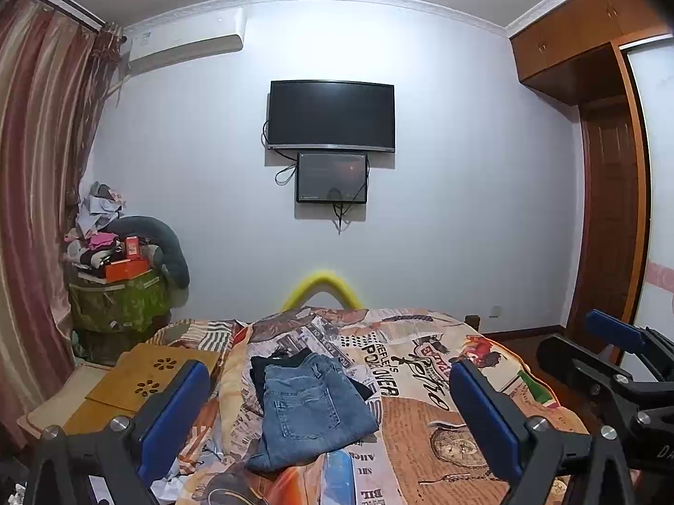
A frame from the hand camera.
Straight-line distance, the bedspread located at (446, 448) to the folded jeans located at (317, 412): 261 millimetres.
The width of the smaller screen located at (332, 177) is 406 millimetres.
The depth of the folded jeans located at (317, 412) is 520 millimetres.
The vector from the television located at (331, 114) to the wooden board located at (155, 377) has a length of 1530 millimetres.
